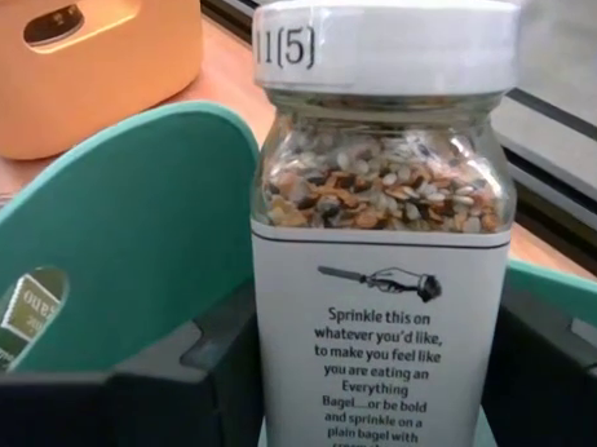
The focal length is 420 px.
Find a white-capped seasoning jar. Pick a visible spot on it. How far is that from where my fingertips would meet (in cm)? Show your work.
Where the fingertips would meet: pixel (364, 283), depth ≈ 10.9 cm
White-capped seasoning jar: pixel (385, 195), depth ≈ 6.5 cm
Forward = object depth - fingertip depth = 6.5 - 10.9 = -4.4 cm
Right of the fingertips ≈ -0.1 cm
Down from the fingertips ≈ -2.1 cm
Distance = √(forward² + right² + down²) = √((-4.4)² + (-0.1)² + (-2.1)²) = 4.9 cm
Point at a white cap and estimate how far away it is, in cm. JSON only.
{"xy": [411, 44], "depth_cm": 5.8}
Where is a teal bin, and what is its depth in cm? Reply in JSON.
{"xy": [138, 239], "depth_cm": 10.6}
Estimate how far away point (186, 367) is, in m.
0.059
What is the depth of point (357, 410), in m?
0.077
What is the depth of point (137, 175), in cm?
10.1
